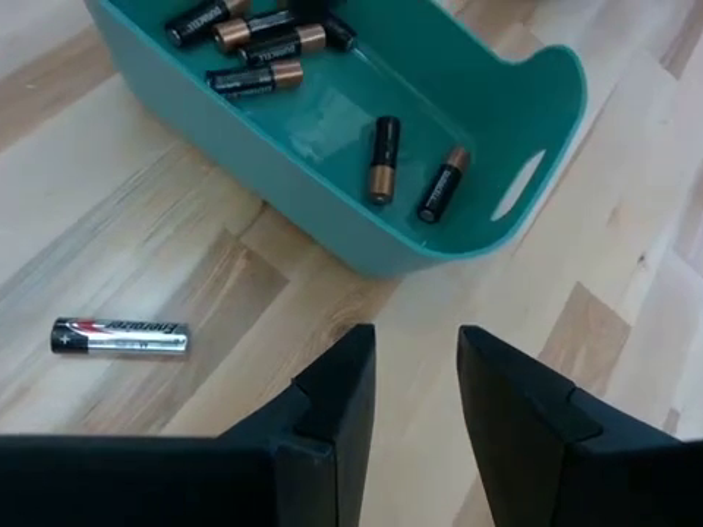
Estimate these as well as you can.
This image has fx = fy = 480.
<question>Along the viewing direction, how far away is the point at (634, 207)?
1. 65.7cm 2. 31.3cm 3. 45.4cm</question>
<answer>2.</answer>
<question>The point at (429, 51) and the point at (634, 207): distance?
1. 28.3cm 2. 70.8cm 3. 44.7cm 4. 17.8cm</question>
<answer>4.</answer>
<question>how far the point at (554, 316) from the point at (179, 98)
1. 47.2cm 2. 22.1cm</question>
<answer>2.</answer>
